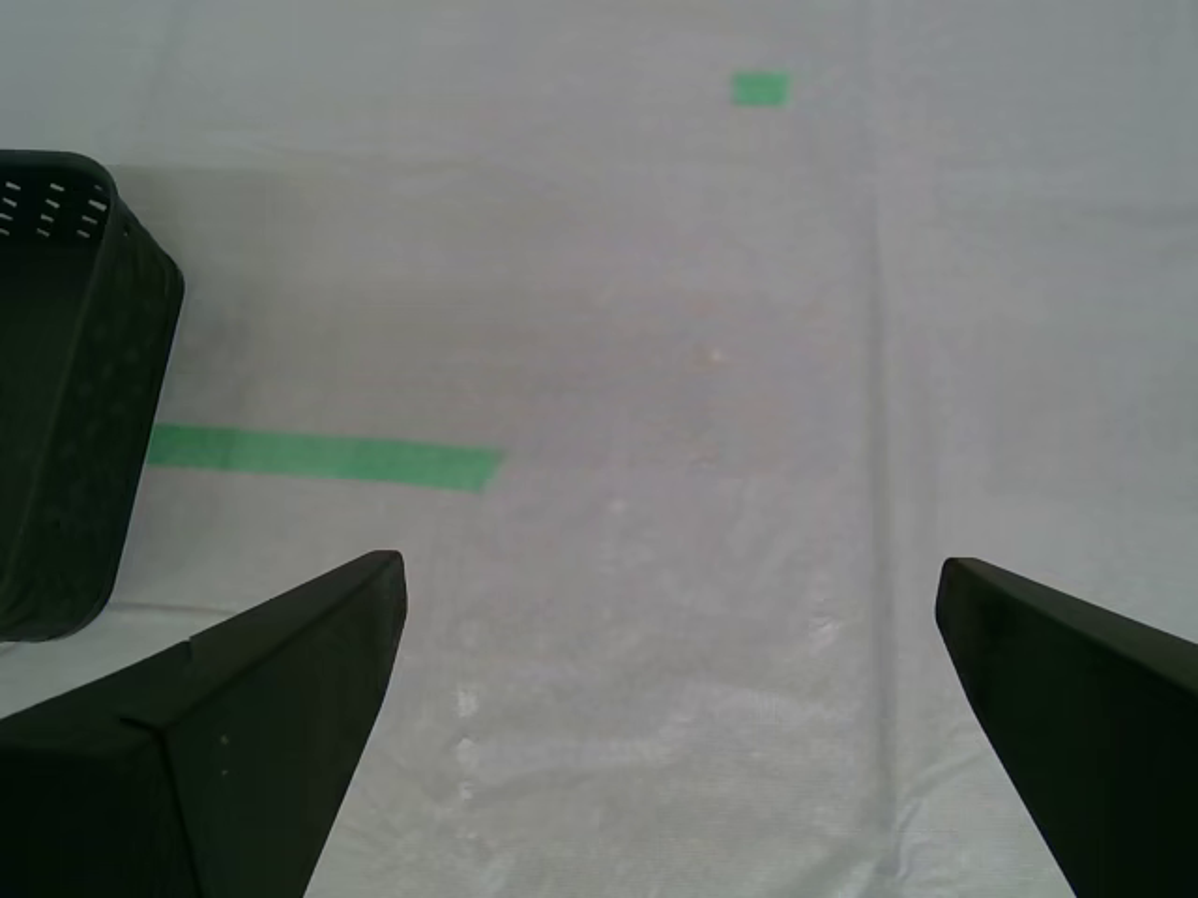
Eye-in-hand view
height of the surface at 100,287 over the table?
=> Around 5.5 cm.
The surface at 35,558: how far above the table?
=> Around 4.9 cm.
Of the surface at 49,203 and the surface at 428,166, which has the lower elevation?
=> The surface at 428,166.
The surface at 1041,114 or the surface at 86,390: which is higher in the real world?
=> The surface at 86,390.
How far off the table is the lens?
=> Around 29.9 cm.
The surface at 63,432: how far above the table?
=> Around 5.3 cm.
